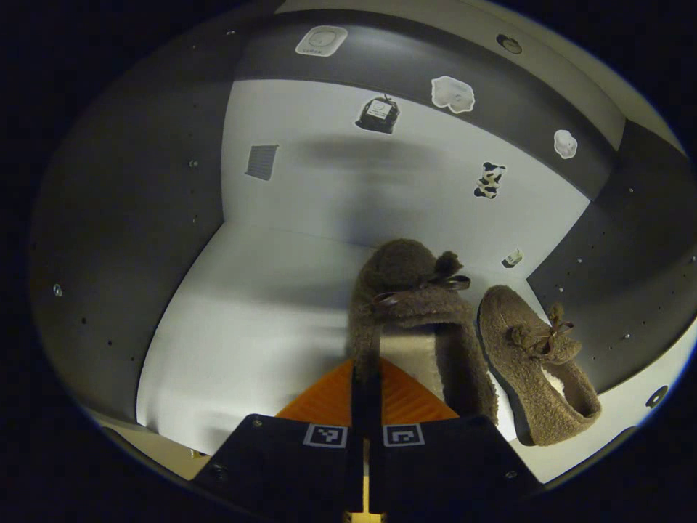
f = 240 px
Let me know the depth of point column 319, row 151.
Options: 14.4 cm | 20.7 cm
20.7 cm
Let me know the depth of point column 425, row 333.
Options: 11.5 cm | 5.1 cm | 7.7 cm | 17.2 cm
17.2 cm
Let me know the depth of point column 186, row 195.
Options: 16.3 cm | 10.6 cm
16.3 cm
Let me know the depth of point column 353, row 413.
Options: 8.1 cm | 3.1 cm | 2.0 cm | 5.0 cm
8.1 cm
Let me know the depth of point column 382, row 227.
Options: 39.1 cm | 55.7 cm | 27.4 cm
27.4 cm
